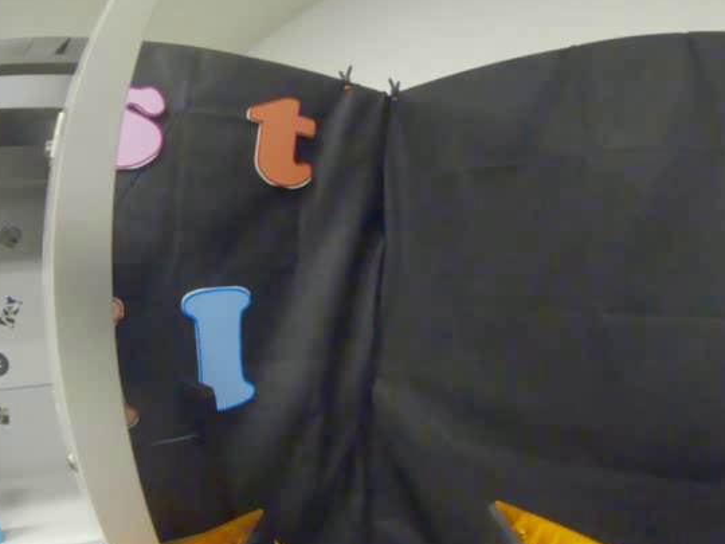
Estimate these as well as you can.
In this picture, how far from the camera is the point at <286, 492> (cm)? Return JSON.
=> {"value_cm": 93.1}
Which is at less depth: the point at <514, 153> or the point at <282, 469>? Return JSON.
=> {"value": "point at <514, 153>"}
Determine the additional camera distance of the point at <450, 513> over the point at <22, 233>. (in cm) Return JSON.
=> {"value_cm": 20.1}
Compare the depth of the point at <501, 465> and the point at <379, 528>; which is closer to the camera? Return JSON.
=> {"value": "point at <501, 465>"}
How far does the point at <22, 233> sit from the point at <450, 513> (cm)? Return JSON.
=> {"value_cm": 102.1}
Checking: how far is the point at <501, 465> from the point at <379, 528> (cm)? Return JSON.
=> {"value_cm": 45.3}
